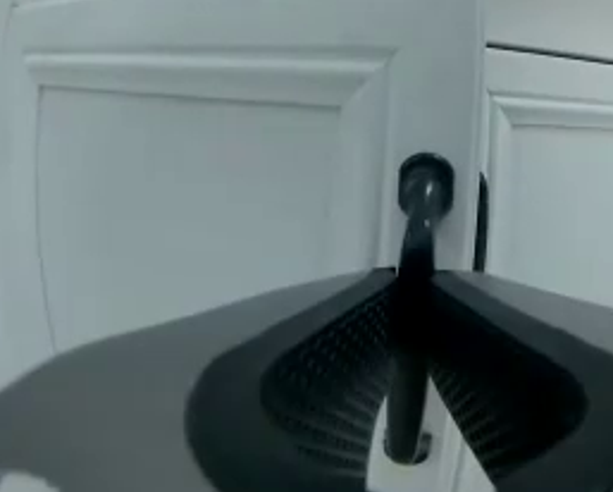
> Distance from camera: which is greater, the surface at column 413, row 197 or the surface at column 597, row 285? Use a full sentence.
Comparing the surface at column 413, row 197 with the surface at column 597, row 285, the object at greater depth is the surface at column 597, row 285.
> Is it the surface at column 535, row 199 or the surface at column 444, row 113 that's closer to the camera? Use a full sentence.
For the surface at column 535, row 199 versus the surface at column 444, row 113, closer to the camera is the surface at column 444, row 113.
> From this vantage point, how far off is the surface at column 599, row 194? Use a full sentence.
The surface at column 599, row 194 appears at a camera distance of 20.9 centimetres.
> Camera-to-surface at column 504, row 144 range? Use a full sentence.
The distance between the lens and the surface at column 504, row 144 is 20.0 centimetres.
> need distance the surface at column 413, row 197 to the surface at column 599, row 194
Use a full sentence.
In the real scene, the surface at column 413, row 197 and the surface at column 599, row 194 are separated by 19.4 centimetres, point to point.
